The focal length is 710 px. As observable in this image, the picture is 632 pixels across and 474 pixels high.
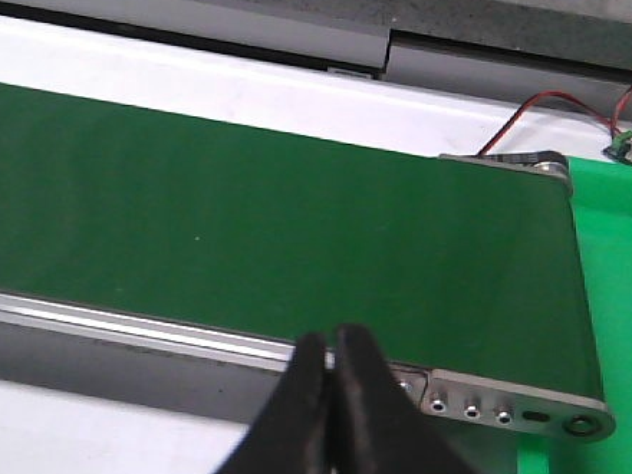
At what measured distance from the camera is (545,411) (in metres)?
0.306

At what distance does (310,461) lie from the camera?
0.258ft

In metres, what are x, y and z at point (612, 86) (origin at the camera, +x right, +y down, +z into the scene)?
(0.238, -0.120, 0.560)

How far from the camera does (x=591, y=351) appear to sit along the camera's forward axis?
32.2cm

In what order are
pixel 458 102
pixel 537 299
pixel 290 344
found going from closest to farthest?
pixel 290 344 < pixel 537 299 < pixel 458 102

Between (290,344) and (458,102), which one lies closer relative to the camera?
(290,344)

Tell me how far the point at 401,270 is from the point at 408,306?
0.022 m

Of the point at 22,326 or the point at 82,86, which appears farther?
the point at 82,86

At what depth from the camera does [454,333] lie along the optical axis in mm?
324

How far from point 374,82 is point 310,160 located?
0.691ft

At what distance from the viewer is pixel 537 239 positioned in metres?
0.372

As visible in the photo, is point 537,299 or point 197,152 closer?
point 537,299

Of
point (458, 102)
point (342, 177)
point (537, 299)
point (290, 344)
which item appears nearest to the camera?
point (290, 344)

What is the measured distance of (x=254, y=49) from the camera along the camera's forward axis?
59.5 cm

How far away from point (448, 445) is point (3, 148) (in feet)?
1.178

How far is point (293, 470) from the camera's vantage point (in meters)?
0.075

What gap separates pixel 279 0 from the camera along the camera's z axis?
0.537m

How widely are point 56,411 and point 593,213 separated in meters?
0.360

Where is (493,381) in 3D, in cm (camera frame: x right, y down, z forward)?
(7.5, 6.1, 30.5)

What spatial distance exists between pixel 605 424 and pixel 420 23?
0.334 metres

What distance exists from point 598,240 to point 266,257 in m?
0.247

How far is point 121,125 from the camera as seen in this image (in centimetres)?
40.5

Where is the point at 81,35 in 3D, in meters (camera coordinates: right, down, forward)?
(-0.197, -0.170, 0.591)
